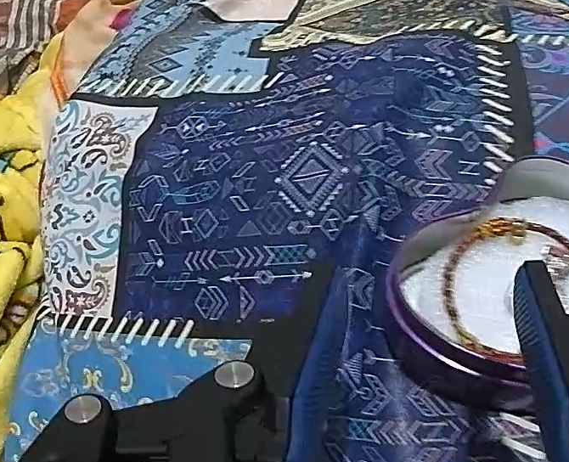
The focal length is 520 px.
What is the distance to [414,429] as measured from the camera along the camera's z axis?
6.76 inches

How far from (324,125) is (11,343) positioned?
240 mm

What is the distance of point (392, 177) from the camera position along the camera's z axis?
22.2 cm

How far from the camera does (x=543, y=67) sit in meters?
0.256

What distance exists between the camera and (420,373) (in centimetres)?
17.4

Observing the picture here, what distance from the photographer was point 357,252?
20.6 centimetres

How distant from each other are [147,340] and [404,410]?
128 millimetres

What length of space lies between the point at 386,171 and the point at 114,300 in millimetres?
154

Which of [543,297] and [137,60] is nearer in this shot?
[543,297]

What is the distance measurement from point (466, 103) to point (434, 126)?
27mm

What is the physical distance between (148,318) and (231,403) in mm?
180

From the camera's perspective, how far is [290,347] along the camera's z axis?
0.094 metres

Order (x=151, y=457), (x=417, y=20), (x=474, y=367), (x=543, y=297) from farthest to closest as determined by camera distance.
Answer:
(x=417, y=20) > (x=474, y=367) > (x=543, y=297) > (x=151, y=457)

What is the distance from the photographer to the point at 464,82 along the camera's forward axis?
0.842 feet

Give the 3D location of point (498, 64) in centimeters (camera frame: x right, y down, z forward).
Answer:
(11.8, -9.3, 26.4)

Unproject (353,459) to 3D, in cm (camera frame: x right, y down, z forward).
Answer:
(1.9, 8.0, 16.9)

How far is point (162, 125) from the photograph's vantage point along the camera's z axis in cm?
30.1

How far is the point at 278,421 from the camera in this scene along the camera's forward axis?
0.260ft

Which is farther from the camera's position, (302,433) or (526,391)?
(526,391)

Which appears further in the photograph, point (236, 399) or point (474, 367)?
point (474, 367)

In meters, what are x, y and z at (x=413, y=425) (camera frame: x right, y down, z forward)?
(0.041, 0.070, 0.172)

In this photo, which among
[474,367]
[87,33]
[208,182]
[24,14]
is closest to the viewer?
[474,367]

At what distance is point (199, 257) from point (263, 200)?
41 millimetres
